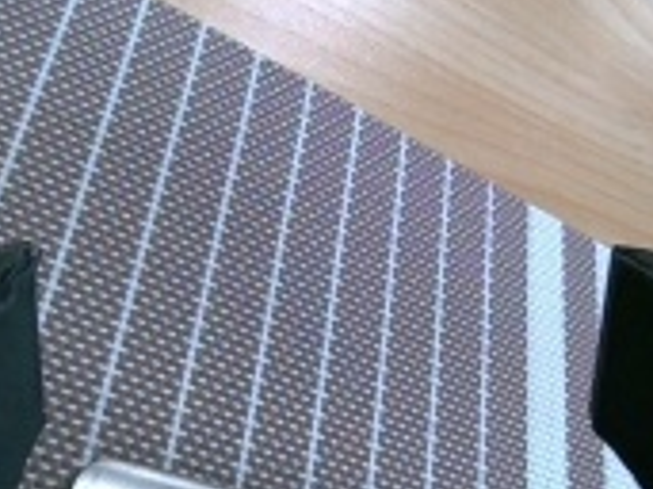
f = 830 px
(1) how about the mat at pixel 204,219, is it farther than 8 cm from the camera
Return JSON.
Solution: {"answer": true}
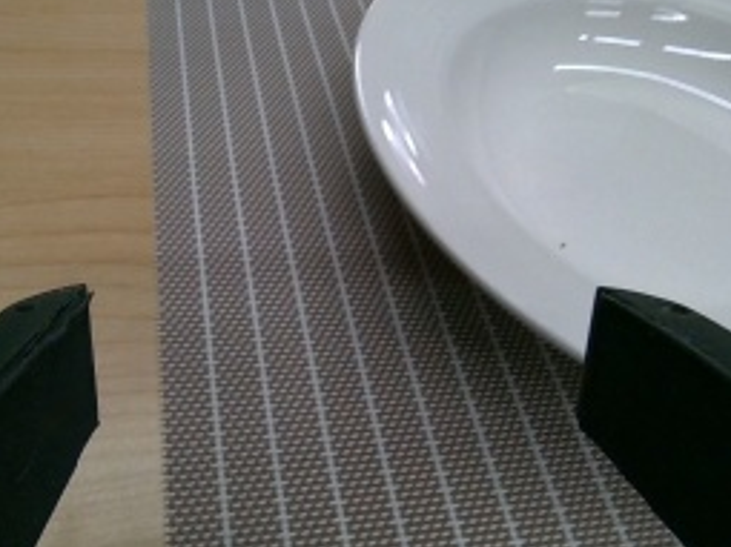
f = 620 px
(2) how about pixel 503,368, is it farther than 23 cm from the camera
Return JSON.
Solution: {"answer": false}
